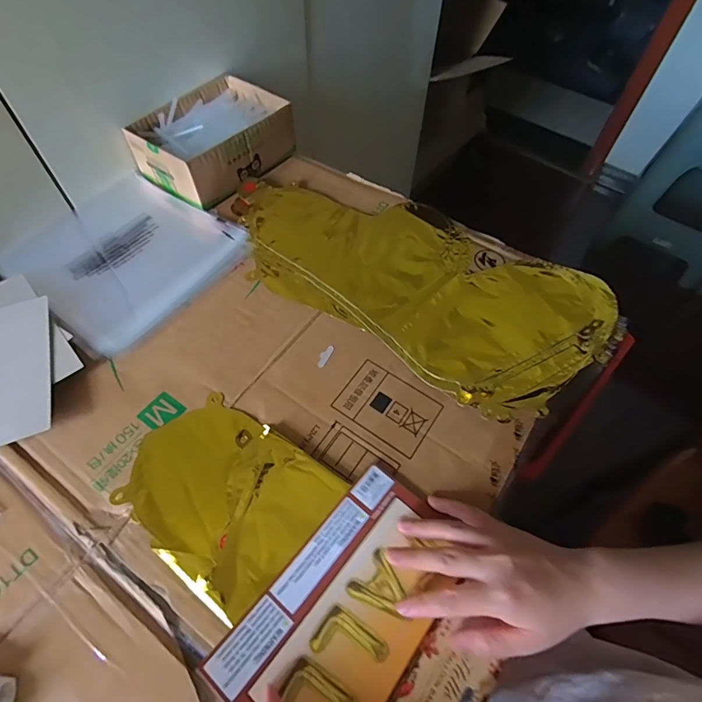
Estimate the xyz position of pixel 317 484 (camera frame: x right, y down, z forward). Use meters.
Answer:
(-0.029, 0.115, 0.369)

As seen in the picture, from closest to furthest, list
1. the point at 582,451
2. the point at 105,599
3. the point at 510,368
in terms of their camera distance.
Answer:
the point at 105,599, the point at 510,368, the point at 582,451

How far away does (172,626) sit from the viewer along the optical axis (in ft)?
1.044

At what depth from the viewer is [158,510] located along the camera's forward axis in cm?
35.6

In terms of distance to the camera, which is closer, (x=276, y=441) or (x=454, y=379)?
(x=276, y=441)

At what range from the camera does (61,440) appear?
389 millimetres

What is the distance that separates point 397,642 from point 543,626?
102 mm

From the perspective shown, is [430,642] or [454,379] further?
[454,379]

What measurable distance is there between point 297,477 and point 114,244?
0.373 m

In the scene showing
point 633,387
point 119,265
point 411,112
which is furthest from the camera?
point 633,387

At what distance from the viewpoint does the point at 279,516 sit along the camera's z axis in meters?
0.357

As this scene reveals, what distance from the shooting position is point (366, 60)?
3.933 ft

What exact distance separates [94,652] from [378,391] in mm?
299

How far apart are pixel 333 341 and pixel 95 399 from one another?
0.238 m

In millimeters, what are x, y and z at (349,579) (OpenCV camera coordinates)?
(-1, 176, 330)

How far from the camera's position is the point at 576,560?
323 mm

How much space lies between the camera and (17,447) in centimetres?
38.7

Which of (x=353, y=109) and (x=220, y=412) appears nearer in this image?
(x=220, y=412)

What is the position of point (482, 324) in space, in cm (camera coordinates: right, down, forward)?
(14.6, -3.0, 47.8)

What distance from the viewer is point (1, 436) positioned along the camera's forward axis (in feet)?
1.283

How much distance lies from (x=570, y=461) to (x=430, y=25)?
134.1 centimetres

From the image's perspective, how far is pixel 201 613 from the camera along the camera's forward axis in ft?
1.056

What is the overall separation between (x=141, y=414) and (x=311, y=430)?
16.1cm
